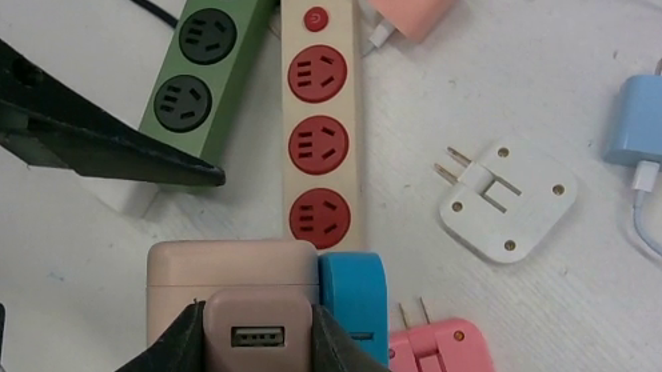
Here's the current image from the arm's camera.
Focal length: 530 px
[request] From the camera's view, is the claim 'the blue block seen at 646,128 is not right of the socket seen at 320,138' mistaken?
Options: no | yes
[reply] yes
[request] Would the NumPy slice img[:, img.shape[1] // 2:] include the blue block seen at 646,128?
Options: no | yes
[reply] yes
